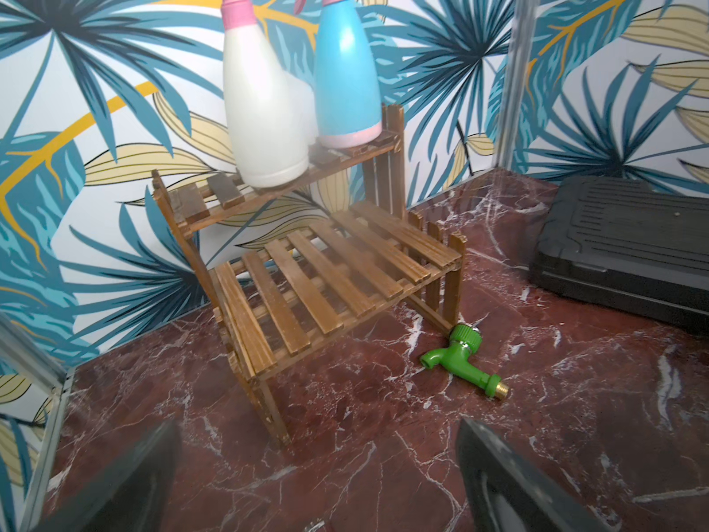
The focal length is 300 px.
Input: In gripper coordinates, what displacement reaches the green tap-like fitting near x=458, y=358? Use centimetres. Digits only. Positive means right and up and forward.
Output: [+19.5, -20.5, +24.8]
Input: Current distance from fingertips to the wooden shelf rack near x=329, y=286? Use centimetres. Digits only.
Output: 28.8
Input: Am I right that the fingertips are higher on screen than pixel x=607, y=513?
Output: yes
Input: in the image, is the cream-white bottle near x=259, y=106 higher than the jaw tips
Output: yes
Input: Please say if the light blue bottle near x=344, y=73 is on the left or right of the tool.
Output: right
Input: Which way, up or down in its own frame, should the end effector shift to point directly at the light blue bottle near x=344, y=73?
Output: up
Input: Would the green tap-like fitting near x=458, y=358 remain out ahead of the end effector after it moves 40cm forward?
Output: no
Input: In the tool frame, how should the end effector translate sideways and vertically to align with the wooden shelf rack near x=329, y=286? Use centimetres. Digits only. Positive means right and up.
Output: [+1.6, -10.8]
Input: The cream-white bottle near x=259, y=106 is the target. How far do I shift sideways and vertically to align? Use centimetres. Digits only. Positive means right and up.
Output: [-5.5, +8.6]
